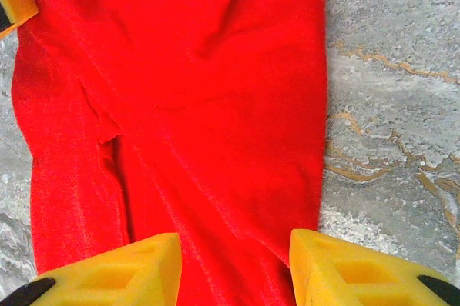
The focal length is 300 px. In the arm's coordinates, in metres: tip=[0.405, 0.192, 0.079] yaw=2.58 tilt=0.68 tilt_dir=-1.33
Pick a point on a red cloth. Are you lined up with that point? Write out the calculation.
Red cloth: pixel (170, 87)
Going straight down, the gripper lands at: (295, 206)
Offset right in the image: about -0.068 m
Offset up in the image: about 0.063 m
Image right, in the arm's axes = (cos(yaw), sin(yaw)) = (cos(2.58), sin(2.58)) = (-0.846, 0.533)
Image up, in the arm's axes = (-sin(yaw), cos(yaw)) = (-0.533, -0.846)
Move = offset right * image right + offset up * image up = -0.068 * (-0.846, 0.533) + 0.063 * (-0.533, -0.846) = (0.024, -0.090) m
Target = tip + move = (0.405, 0.192) + (0.024, -0.090) = (0.429, 0.102) m
Distance to move = sqrt(0.024^2 + (-0.090)^2) = 0.093 m
Lined up (within 0.02 m)? 0.093 >= 0.02, so no
